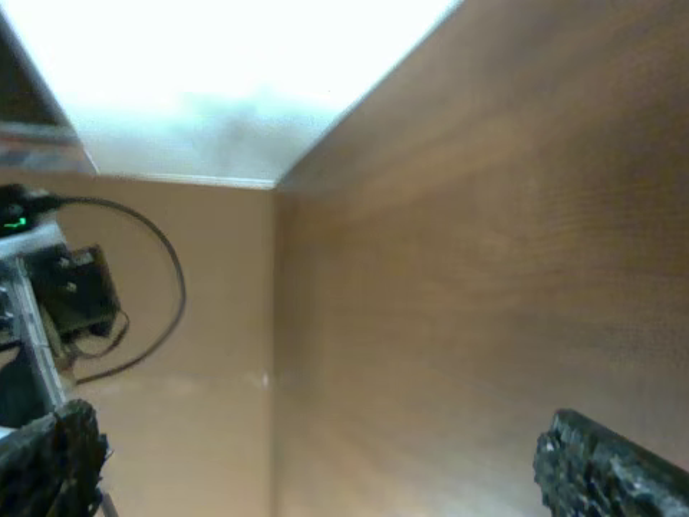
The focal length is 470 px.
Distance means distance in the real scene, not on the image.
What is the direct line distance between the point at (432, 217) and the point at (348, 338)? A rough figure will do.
21cm
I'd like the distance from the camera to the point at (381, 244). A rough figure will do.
48cm
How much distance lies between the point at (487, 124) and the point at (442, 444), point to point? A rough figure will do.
25cm
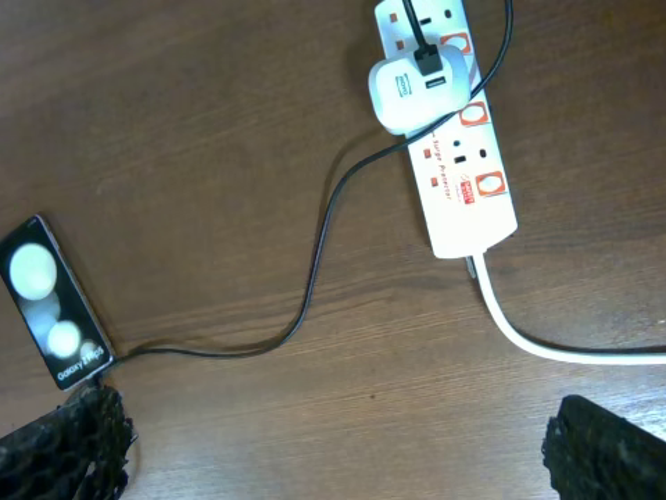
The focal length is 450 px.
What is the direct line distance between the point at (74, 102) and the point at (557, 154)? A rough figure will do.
44cm
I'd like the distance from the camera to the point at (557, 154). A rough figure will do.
34cm
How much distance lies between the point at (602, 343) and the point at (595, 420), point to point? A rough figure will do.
31cm
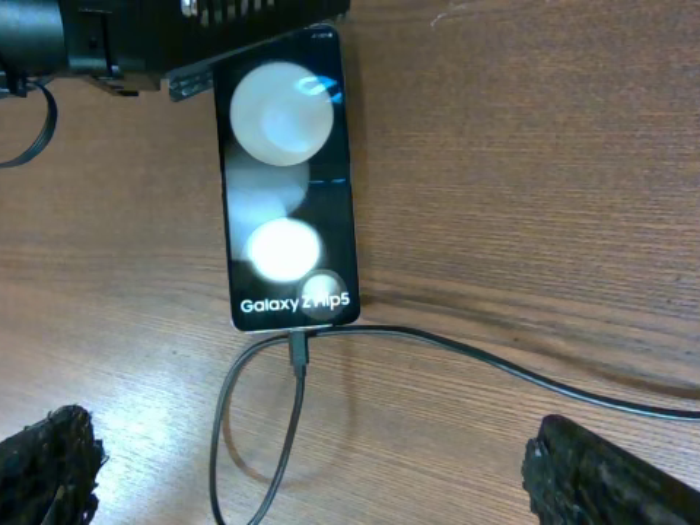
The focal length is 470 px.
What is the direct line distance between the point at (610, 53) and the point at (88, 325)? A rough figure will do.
38cm
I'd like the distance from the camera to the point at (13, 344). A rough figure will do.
41cm
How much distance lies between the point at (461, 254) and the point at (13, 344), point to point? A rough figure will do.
40cm
